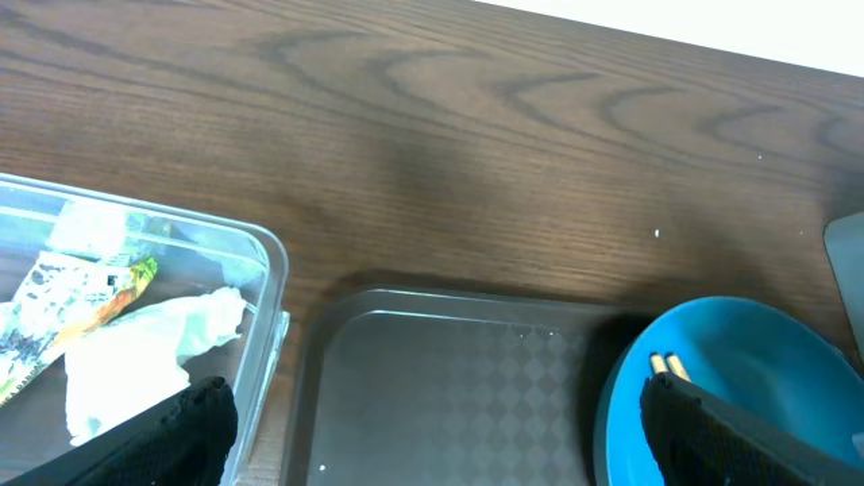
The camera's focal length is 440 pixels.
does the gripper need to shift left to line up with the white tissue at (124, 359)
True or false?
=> True
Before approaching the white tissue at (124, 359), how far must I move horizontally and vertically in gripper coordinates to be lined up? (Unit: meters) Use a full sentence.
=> In the gripper frame, pointing the fingers straight at the white tissue at (124, 359) calls for a shift of 0.162 m to the left and 0.082 m down.
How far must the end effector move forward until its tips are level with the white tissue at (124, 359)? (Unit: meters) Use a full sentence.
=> Projected onto the approach axis, the distance from the fingertips to the white tissue at (124, 359) comes to 0.106 m.
